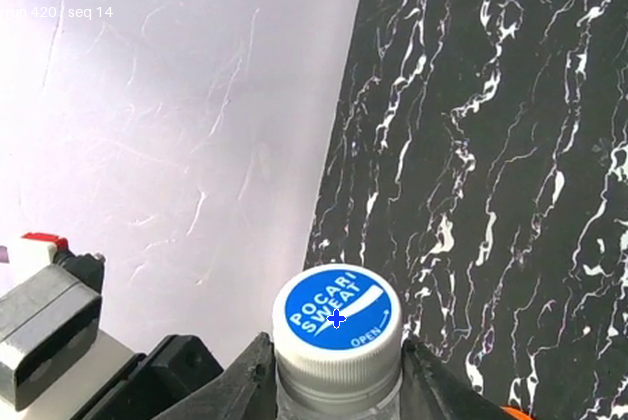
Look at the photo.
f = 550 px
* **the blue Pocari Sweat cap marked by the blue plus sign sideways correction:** 1 millimeter to the left
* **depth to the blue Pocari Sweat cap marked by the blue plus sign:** 129 millimeters
